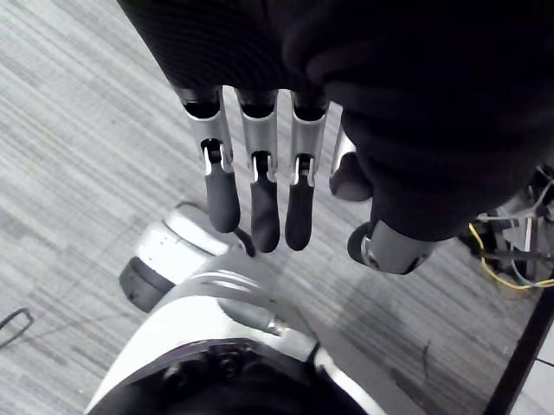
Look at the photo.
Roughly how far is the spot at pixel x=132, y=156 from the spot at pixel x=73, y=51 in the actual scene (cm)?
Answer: 27.3 cm.
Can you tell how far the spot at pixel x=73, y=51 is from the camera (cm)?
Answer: 55.7 cm.
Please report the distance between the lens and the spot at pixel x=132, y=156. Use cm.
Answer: 54.7 cm.
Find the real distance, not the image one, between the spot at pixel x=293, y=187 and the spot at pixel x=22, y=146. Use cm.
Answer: 66.2 cm.
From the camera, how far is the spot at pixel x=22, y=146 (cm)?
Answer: 51.6 cm.
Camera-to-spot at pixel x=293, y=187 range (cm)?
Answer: 14.6 cm.
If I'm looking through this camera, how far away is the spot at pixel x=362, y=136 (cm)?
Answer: 6.4 cm.
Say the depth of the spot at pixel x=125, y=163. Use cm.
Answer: 54.3 cm.
